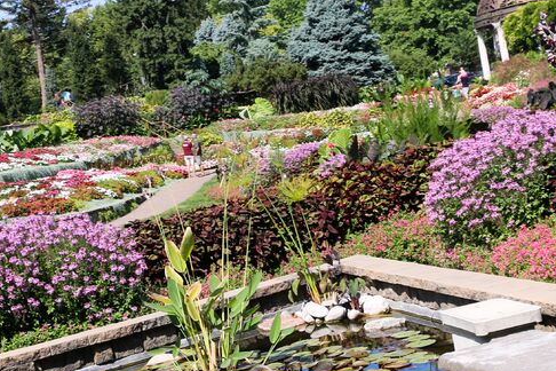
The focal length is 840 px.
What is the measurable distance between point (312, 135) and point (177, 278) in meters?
13.9

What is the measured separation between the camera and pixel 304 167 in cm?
1131

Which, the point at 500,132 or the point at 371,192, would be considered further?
the point at 371,192

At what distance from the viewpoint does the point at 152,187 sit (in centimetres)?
1597

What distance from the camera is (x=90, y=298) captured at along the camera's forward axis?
580 centimetres

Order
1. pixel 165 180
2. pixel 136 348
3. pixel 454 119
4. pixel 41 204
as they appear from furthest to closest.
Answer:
pixel 165 180 → pixel 41 204 → pixel 454 119 → pixel 136 348

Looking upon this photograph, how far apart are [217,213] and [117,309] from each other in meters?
1.50

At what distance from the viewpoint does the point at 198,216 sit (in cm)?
710

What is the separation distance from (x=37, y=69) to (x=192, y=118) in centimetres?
3014

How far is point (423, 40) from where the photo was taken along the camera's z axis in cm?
4848

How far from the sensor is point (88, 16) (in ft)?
212

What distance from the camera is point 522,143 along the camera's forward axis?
5988 mm

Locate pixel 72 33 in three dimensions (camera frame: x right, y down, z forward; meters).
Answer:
(-11.28, -8.31, 46.32)

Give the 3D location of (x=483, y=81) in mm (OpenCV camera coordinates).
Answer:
(6077, -3058, 24768)

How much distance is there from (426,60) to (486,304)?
34396 mm

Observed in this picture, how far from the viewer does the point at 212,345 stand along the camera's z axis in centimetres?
457

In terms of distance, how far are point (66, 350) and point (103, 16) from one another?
54096 mm

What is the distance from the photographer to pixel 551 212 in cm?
608

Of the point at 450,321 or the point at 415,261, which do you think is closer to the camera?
the point at 450,321

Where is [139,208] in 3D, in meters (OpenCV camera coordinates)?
(-2.07, 0.35, 12.45)

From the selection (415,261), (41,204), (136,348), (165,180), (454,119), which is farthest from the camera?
(165,180)

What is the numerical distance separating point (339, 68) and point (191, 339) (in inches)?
1179
